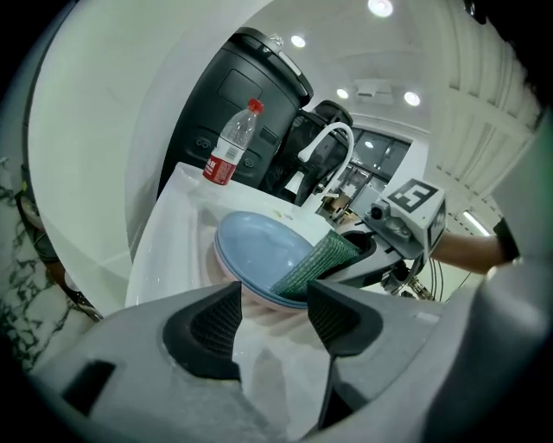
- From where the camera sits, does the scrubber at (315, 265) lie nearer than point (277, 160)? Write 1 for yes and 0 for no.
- 1
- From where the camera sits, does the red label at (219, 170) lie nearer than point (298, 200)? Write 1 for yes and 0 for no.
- 1
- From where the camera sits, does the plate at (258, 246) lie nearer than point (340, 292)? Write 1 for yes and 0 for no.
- 0
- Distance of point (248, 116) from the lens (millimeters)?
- 221 millimeters
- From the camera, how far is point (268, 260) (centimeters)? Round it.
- 25 centimeters
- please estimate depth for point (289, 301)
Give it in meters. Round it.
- 0.14 meters
